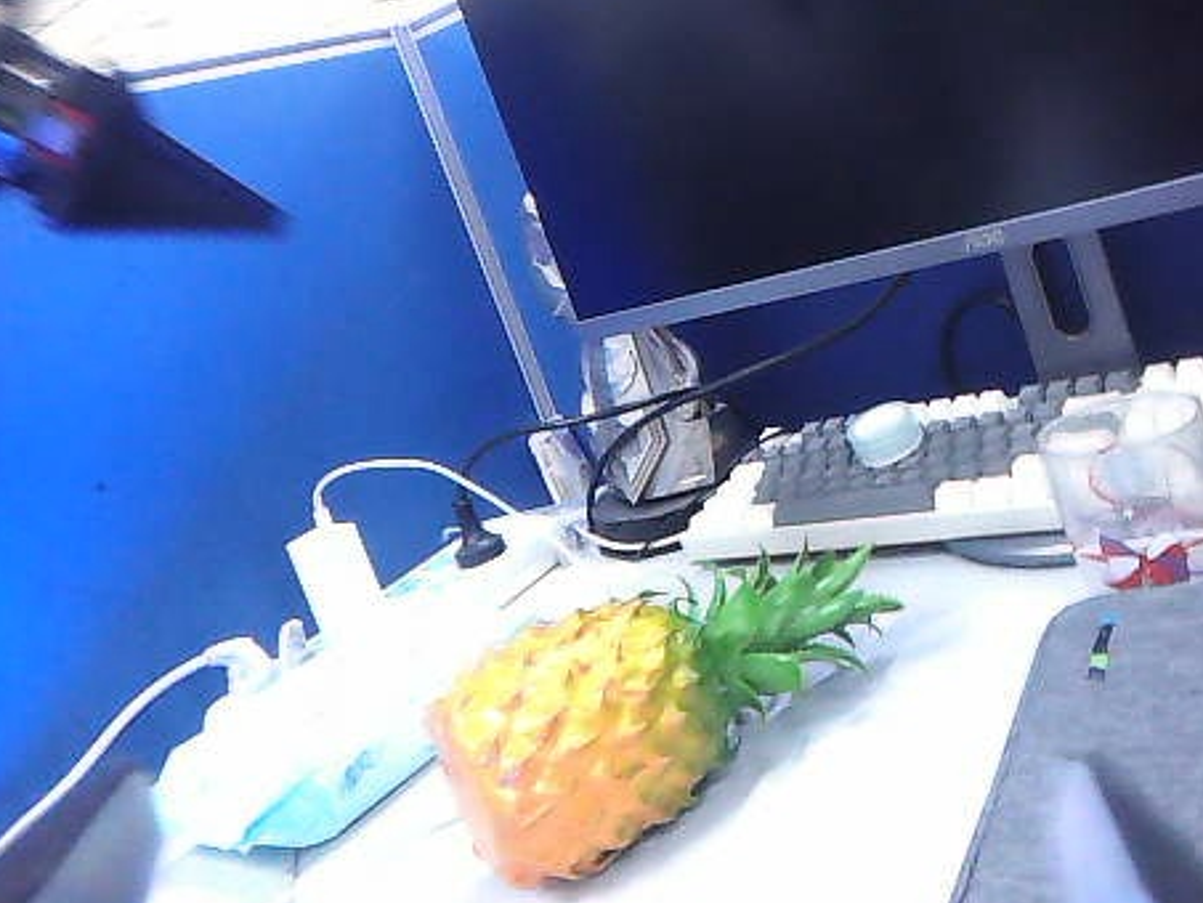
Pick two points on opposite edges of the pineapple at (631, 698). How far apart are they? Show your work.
Physical size ~ 21.2 cm
Endpoints: (466, 815), (831, 558)
Size in the image = sqrt((831 - 466)**2 + (815 - 558)**2) = 446 px
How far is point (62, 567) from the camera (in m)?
0.787
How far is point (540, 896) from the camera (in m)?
0.528
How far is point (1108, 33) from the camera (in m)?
0.623
